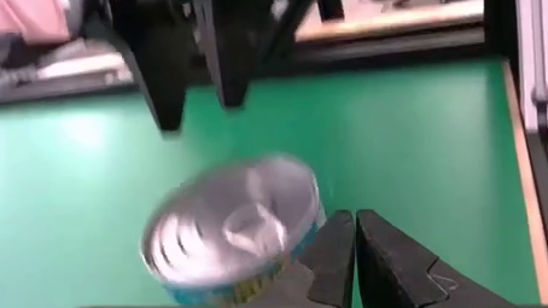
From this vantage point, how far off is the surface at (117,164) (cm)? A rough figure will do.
34 centimetres
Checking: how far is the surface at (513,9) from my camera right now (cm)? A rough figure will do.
27 centimetres
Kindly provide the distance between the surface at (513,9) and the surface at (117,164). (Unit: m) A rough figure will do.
0.33 metres
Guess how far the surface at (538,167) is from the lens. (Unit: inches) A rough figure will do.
8 inches
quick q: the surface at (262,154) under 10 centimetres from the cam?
no
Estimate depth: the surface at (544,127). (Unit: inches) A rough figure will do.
9 inches
